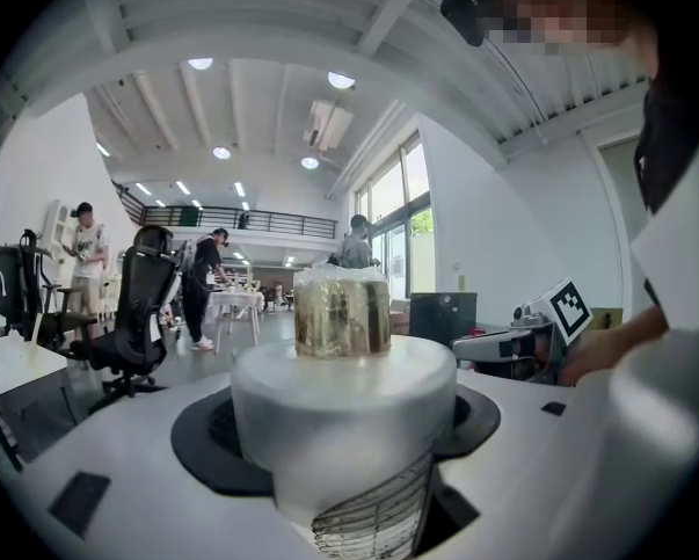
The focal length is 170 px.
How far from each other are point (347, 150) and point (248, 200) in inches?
154.91

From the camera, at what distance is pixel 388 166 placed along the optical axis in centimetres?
431.4

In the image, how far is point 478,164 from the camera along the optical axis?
5.971 feet

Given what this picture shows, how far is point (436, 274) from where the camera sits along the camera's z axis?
8.615ft

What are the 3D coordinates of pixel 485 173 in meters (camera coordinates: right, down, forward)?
(1.790, -1.390, 1.758)

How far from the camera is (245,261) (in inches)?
251.33

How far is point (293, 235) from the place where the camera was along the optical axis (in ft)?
20.040

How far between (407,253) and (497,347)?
370.2 cm

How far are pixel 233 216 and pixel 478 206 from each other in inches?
277.66

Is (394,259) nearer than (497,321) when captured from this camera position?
No

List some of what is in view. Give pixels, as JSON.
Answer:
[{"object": "bottle", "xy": [344, 415]}]

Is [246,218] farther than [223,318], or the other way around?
[246,218]

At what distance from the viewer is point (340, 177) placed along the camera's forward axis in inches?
218.62

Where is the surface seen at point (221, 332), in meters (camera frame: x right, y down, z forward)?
(-2.271, 0.945, 2.638)

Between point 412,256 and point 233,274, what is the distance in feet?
19.657

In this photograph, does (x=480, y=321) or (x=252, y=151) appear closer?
(x=480, y=321)

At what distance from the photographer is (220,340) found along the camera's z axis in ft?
7.353

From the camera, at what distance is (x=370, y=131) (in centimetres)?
362.5
